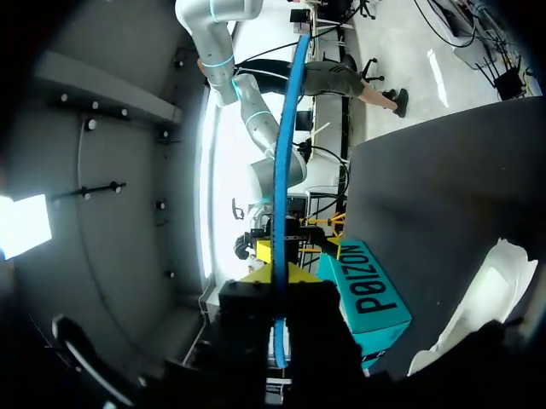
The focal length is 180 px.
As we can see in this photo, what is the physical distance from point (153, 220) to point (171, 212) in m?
0.420

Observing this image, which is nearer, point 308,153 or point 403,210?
point 403,210

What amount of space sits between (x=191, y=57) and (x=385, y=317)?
13.675 feet

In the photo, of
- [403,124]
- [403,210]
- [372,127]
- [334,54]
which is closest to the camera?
[403,210]

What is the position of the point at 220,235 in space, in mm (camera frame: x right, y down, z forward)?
(-1114, 690, 3399)

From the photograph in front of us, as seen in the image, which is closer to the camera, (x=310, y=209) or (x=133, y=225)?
(x=133, y=225)

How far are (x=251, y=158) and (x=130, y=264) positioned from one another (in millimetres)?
2689

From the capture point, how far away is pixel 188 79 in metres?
2.499

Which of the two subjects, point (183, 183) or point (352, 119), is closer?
point (352, 119)

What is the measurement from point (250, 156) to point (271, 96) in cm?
113.6

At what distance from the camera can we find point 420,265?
0.915 ft

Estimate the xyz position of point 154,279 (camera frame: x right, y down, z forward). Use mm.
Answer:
(-2127, 1382, 2378)

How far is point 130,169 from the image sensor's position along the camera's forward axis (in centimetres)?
194.2

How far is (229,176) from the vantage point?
3171 millimetres

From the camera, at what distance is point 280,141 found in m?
0.094

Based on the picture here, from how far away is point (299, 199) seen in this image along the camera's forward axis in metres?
2.690

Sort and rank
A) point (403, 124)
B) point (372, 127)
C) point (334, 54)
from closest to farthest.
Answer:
1. point (403, 124)
2. point (372, 127)
3. point (334, 54)

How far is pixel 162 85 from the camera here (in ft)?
6.953

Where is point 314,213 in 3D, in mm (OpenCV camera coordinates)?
(636, 215, 3008)

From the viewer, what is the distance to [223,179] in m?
3.194

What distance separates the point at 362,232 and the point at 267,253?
0.543 m

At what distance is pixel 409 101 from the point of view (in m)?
1.077

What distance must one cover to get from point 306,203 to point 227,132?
189.0cm
